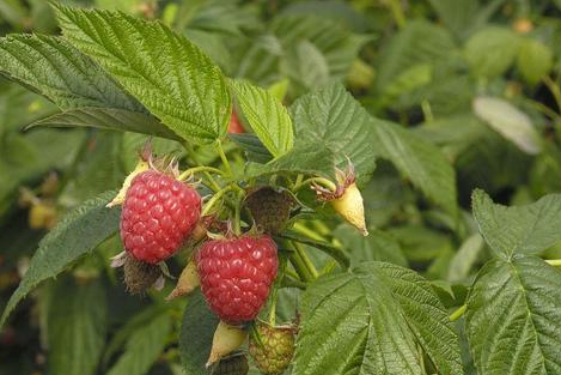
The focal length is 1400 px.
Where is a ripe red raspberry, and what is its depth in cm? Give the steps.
Position in the image: (157, 216)
Opposite edges: (139, 260), (172, 177)
Apparent size = √((172 - 139)² + (260 - 177)²) = 89 px
Physical size ≈ 2.3 cm
Distance from the camera = focal length · physical size / apparent size = 1400 · 2.3 / 89 = 36.2 cm
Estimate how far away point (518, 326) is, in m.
0.38
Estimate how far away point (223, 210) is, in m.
0.38
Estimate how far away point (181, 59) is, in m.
0.38
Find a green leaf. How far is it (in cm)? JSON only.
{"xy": [43, 71], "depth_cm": 38.1}
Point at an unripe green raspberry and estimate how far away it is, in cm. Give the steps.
Position in the image: (273, 348)
Opposite edges: (264, 374), (279, 326)
Apparent size = √((279 - 264)² + (374 - 326)²) = 50 px
Physical size ≈ 1.3 cm
Distance from the camera = focal length · physical size / apparent size = 1400 · 1.3 / 50 = 36.4 cm
